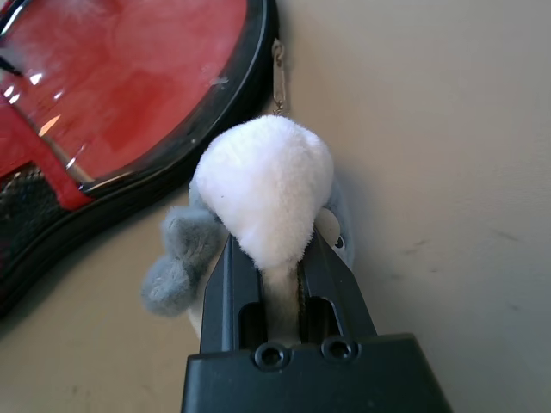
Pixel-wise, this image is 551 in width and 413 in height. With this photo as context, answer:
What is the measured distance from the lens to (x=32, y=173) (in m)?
0.202

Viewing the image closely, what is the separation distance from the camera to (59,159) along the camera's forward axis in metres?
0.201

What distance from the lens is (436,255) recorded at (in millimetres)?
168

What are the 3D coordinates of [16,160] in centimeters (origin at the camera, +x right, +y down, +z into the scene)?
(-15.7, -2.8, 20.6)

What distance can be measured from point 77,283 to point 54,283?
0.016 m

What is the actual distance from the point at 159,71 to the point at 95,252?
0.388ft

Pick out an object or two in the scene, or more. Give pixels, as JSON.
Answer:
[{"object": "small fluffy white-and-grey plush charm", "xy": [263, 194]}]

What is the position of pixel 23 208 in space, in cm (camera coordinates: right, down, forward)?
(-14.6, 0.1, 19.7)

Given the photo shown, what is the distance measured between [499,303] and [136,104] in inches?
8.73

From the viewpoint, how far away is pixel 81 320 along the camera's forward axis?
20.2 cm

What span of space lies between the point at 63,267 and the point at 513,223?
0.256 meters

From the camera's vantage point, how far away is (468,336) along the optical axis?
158 mm

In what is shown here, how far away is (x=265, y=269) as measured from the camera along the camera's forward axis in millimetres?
103

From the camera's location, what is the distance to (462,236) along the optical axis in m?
0.168

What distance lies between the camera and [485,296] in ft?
0.525
